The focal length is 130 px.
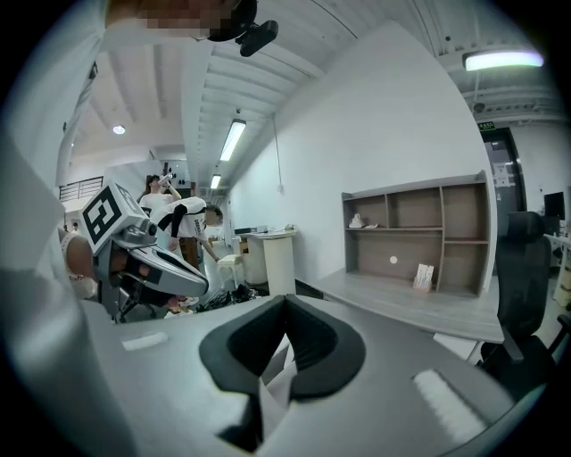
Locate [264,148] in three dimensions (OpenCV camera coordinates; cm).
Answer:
(-35.6, -137.5, 212.3)

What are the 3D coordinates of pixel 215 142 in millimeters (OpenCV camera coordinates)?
(-1404, -1728, 2274)

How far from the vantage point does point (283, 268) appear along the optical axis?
1258mm

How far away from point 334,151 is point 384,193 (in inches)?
24.61

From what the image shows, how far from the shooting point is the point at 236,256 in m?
1.842

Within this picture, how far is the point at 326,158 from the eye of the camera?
1.133 m

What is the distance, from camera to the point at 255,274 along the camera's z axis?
1.802m

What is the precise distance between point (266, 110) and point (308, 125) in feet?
3.342

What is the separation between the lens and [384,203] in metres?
0.780

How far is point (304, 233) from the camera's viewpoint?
1.519 metres

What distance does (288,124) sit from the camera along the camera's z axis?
151.3cm

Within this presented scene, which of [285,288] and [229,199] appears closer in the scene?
[285,288]

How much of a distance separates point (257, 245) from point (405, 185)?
166.5 centimetres

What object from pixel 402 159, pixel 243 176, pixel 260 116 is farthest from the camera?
pixel 243 176

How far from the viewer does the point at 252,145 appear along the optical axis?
8.315 feet

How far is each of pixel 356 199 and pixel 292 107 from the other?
1494mm

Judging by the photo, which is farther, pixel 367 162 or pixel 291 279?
pixel 291 279
